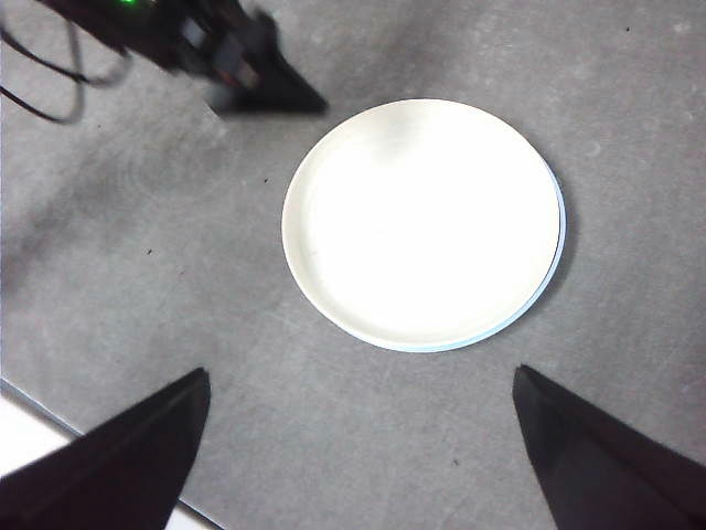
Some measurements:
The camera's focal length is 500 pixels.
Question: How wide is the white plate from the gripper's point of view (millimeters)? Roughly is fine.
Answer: 202 millimetres

